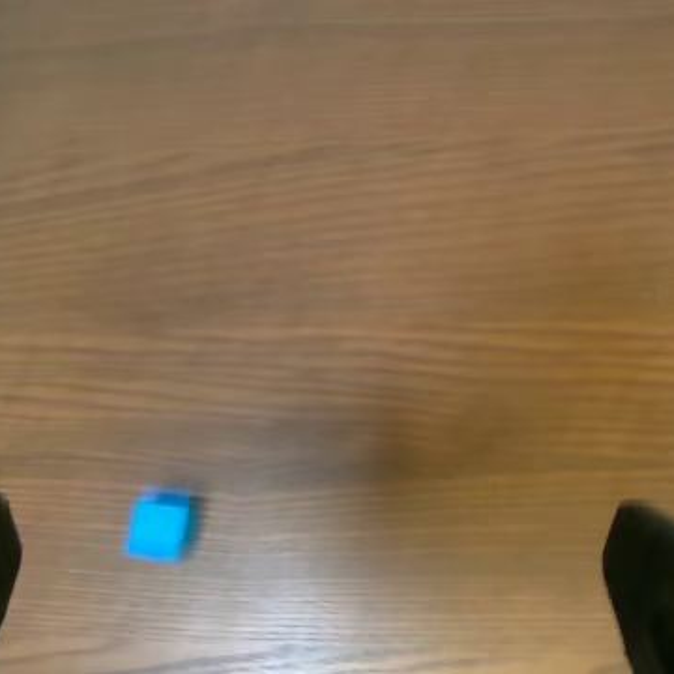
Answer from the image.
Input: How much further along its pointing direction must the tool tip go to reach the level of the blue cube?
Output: Approx. 11.9 cm.
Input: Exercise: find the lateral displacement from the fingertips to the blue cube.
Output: Left by 7.9 cm.
